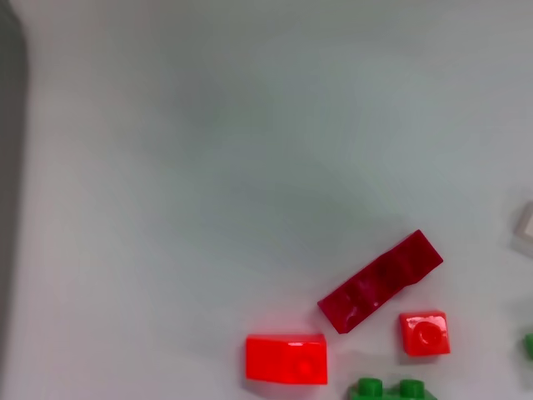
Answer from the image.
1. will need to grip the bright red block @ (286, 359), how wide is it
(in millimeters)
19 millimeters
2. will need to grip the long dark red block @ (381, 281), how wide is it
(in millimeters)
15 millimeters
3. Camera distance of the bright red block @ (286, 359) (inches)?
7.5 inches
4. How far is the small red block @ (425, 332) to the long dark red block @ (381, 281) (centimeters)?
2.5 centimeters
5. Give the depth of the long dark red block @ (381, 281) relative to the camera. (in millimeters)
201 millimeters
